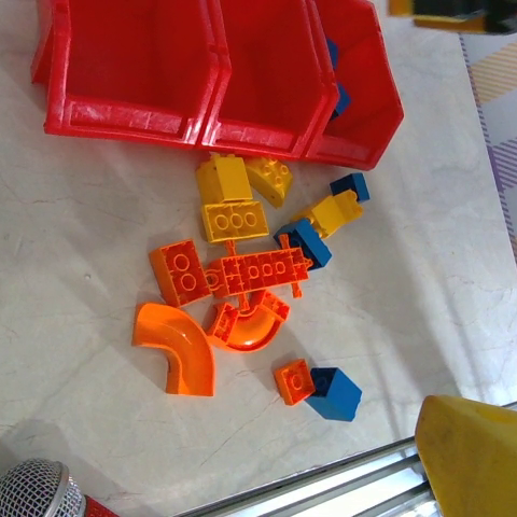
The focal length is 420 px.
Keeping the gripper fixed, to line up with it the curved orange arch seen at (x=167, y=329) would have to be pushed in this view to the right.
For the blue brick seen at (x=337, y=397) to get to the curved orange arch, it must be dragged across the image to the left.
